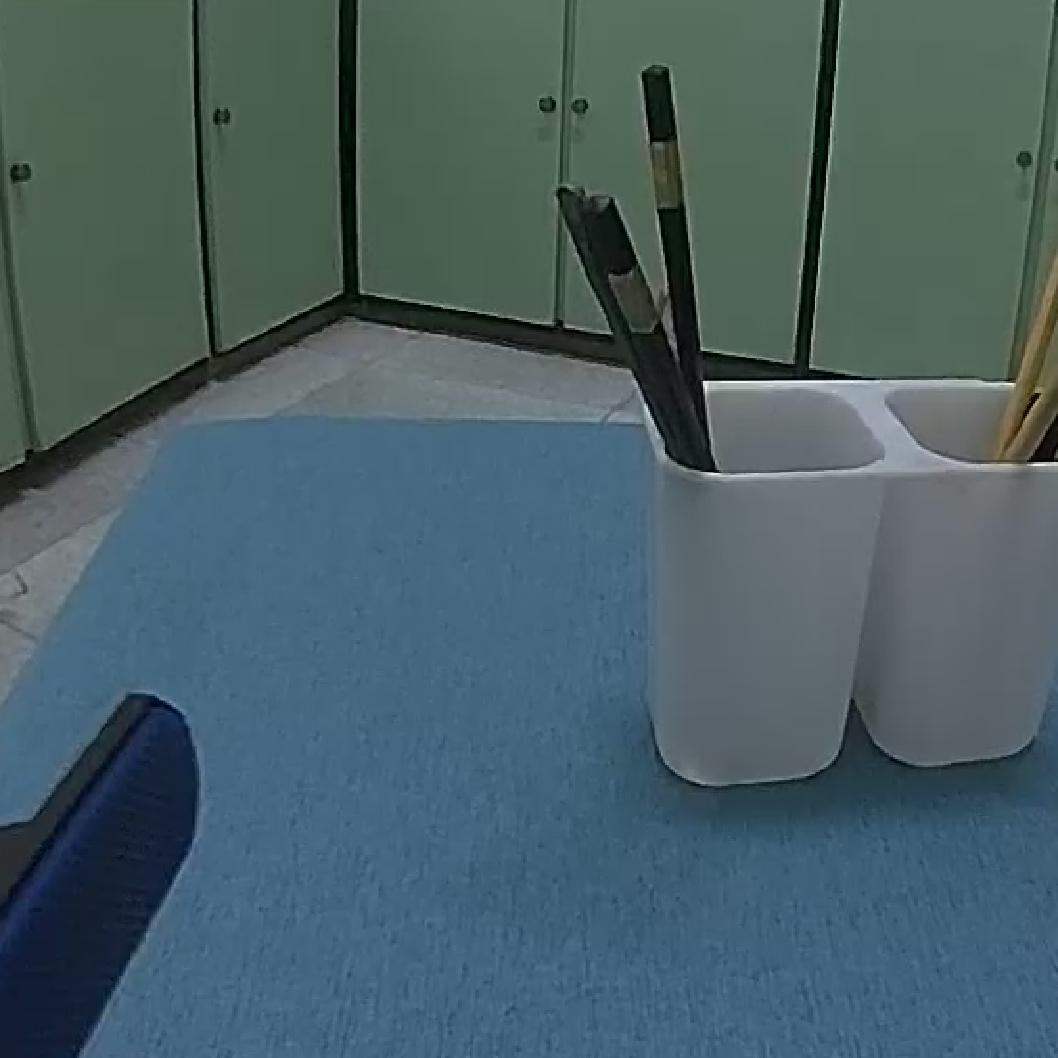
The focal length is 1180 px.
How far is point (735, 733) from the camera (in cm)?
37.3
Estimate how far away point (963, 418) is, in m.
0.414
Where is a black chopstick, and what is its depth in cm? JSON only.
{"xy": [597, 230], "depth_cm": 28.5}
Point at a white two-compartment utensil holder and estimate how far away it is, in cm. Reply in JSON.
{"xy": [758, 551], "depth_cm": 34.6}
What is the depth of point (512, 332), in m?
2.226
